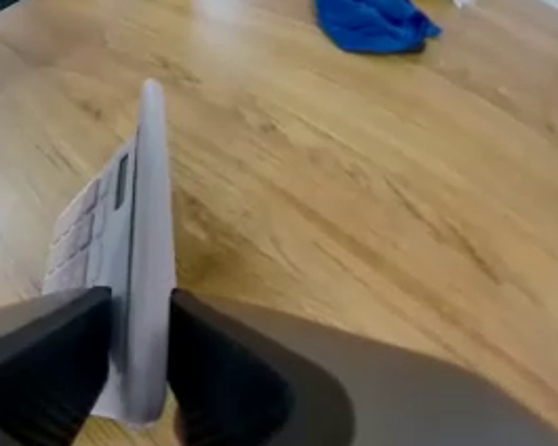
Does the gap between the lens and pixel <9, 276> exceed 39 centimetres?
No.
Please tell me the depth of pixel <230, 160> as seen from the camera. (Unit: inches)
Approx. 9.4 inches.
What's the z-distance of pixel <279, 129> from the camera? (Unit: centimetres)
Approx. 26.1 centimetres.
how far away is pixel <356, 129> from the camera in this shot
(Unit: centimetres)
Approx. 27.4 centimetres.
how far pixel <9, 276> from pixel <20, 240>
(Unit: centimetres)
Approx. 2.8 centimetres.
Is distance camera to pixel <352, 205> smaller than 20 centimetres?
No.
